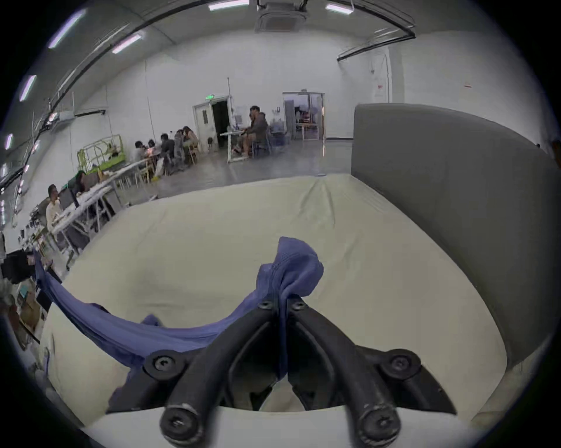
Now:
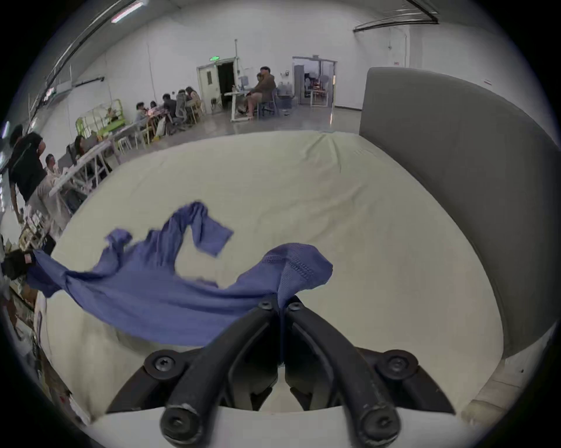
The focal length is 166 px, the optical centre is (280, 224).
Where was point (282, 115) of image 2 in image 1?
[276, 153]
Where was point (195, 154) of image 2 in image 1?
[194, 208]
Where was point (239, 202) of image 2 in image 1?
[239, 268]
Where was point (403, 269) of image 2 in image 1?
[397, 322]
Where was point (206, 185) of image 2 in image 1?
[206, 247]
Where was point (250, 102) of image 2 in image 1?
[245, 142]
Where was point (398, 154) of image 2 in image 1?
[391, 193]
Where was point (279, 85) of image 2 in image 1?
[271, 123]
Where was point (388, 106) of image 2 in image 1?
[378, 144]
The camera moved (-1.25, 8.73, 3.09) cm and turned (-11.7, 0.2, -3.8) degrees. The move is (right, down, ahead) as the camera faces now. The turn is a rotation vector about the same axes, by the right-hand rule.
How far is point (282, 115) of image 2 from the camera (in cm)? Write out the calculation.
In image 1: (276, 153)
Lens distortion: too large to triangulate
Estimated depth ≈ 392.4 cm
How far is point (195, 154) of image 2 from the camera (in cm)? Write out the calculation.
In image 1: (194, 208)
Lens distortion: too large to triangulate
Estimated depth ≈ 77.4 cm
